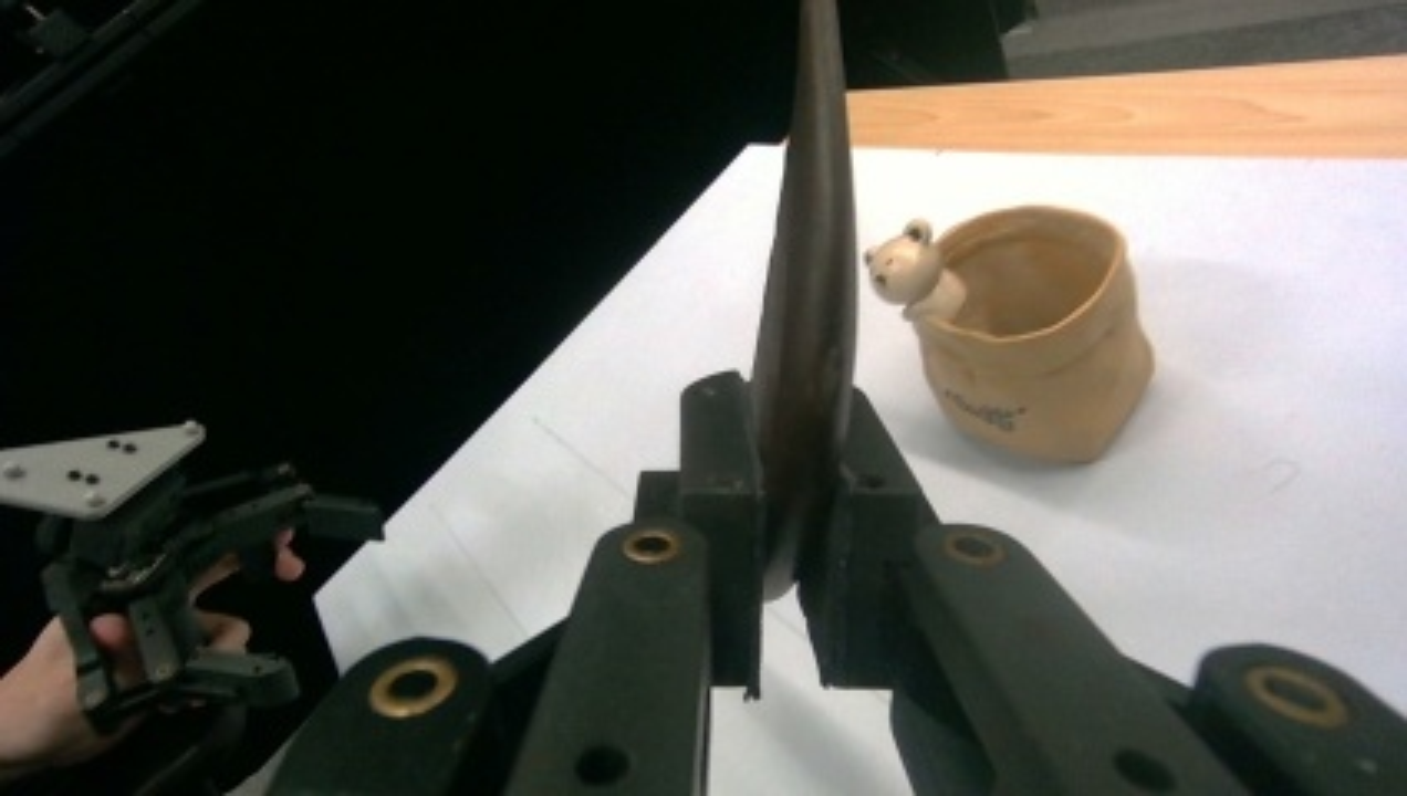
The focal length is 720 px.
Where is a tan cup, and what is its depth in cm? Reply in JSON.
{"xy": [1036, 359], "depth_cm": 24.3}
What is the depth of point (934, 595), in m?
0.07
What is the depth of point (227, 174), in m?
0.93
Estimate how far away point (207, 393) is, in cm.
98.4
